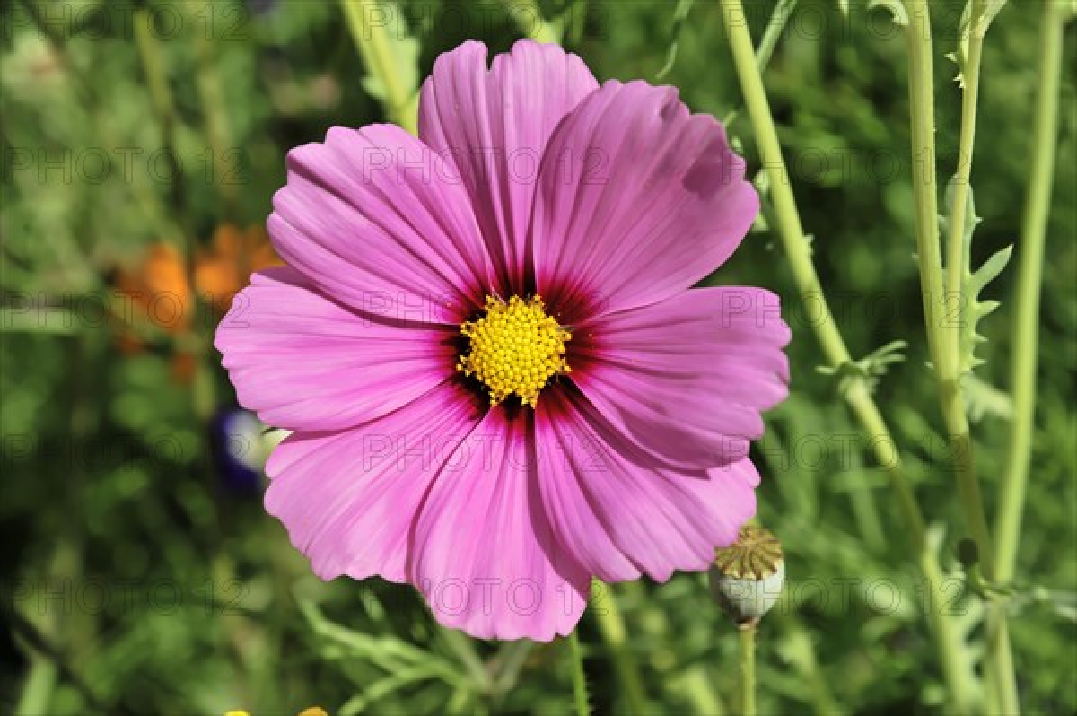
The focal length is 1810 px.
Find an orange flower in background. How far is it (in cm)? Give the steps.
Position in the image: (175, 291)
Edges: (117, 334), (264, 234)
Span in pixels = √((264 - 117)² + (334 - 234)²) = 178 px
Physical span ≈ 4.1 cm
Depth = focal length · physical span / span in pixels = 1810 · 4.1 / 178 = 41.7 cm
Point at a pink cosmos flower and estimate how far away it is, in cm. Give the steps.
Position in the image: (512, 343)
Edges: (447, 623), (577, 58)
Span in pixels = √((577 - 447)² + (623 - 58)²) = 580 px
Physical span ≈ 7.6 cm
Depth = focal length · physical span / span in pixels = 1810 · 7.6 / 580 = 23.7 cm
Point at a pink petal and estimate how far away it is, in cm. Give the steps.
Position in the image: (501, 133)
Edges: (503, 289), (516, 43)
Span in pixels = √((516 - 503)² + (289 - 43)²) = 246 px
Physical span ≈ 3.2 cm
Depth = focal length · physical span / span in pixels = 1810 · 3.2 / 246 = 23.5 cm
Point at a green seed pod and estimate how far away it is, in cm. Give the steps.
Position in the image: (749, 575)
Edges: (738, 623), (760, 528)
Span in pixels = √((760 - 738)² + (623 - 528)²) = 98 px
Physical span ≈ 1.3 cm
Depth = focal length · physical span / span in pixels = 1810 · 1.3 / 98 = 24.0 cm
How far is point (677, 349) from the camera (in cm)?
23.2
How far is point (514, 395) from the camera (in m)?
0.26
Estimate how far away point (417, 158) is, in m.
0.23
